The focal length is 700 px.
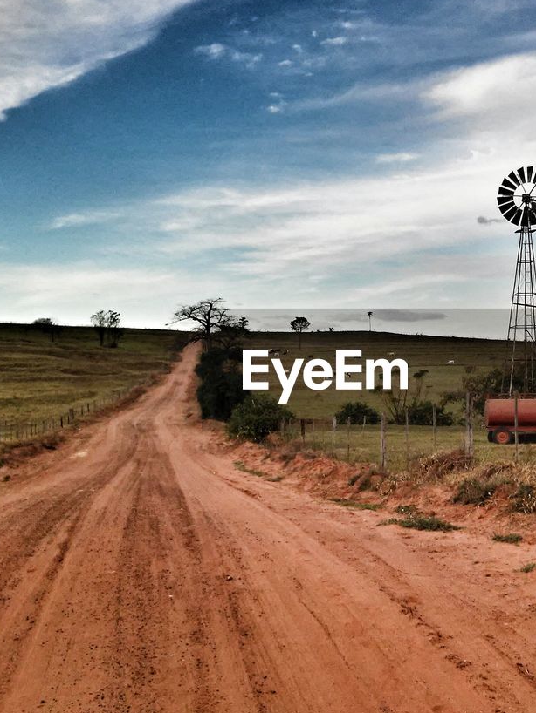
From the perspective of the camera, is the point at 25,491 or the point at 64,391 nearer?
the point at 25,491

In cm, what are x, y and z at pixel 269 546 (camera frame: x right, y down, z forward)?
(4, 354, 1292)

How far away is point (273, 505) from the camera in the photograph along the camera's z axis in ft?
58.5

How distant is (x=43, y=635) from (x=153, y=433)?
3391 centimetres

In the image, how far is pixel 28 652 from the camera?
27.1 feet

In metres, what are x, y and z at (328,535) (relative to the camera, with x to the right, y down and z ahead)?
(1.21, 3.57, 13.71)

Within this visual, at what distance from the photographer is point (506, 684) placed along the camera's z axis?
6894mm

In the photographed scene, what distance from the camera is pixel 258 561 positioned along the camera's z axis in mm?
11832

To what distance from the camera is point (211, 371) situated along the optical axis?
5544 centimetres

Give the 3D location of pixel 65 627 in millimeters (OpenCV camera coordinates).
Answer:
(-2550, 3444, 9015)

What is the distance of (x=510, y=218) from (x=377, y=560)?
25.8 metres

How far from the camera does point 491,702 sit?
6.57m

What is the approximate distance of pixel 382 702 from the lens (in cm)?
672

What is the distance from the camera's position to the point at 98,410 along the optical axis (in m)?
55.2

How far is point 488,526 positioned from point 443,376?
61.2 metres

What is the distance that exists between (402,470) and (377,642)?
12.6 m

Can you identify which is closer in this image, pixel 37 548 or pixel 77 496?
pixel 37 548

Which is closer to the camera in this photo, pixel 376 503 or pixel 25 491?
pixel 376 503

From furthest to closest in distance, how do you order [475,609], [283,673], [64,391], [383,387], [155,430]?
[64,391] → [383,387] → [155,430] → [475,609] → [283,673]

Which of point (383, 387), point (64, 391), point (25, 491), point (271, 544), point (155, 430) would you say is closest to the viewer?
point (271, 544)

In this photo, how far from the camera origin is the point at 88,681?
24.4 feet

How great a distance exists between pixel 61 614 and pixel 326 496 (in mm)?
10748

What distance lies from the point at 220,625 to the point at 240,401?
41.3 meters
